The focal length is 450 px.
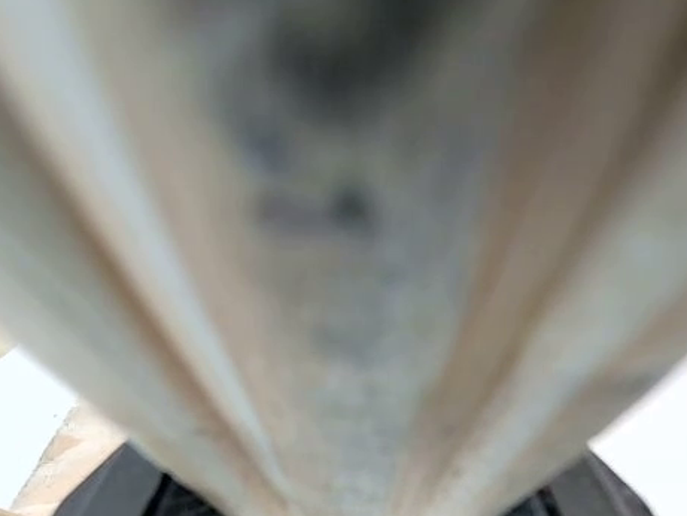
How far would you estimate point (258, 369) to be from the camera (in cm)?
4.8

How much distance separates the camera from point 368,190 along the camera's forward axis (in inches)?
1.47

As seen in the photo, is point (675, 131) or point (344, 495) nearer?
point (675, 131)

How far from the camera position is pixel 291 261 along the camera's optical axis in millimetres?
40

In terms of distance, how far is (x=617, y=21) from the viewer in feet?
0.12

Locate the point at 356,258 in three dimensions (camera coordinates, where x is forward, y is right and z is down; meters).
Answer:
(0.039, 0.001, 0.000)

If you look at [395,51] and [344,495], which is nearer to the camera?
[395,51]

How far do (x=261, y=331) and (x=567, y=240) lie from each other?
1.16 inches

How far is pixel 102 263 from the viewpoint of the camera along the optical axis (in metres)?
0.04

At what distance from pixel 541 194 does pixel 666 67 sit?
0.49 inches

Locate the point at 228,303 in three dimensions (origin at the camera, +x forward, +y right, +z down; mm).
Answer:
(44, -11, 4)

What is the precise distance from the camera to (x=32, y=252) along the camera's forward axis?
0.135ft

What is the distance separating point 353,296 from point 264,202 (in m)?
0.01

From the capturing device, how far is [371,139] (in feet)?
0.12

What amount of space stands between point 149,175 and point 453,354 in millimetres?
32

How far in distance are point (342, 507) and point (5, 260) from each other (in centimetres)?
5.0

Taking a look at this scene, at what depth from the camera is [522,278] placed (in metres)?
0.04

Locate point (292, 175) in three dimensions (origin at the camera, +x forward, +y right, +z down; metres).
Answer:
(0.038, -0.004, -0.007)

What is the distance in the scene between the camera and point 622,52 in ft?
0.12
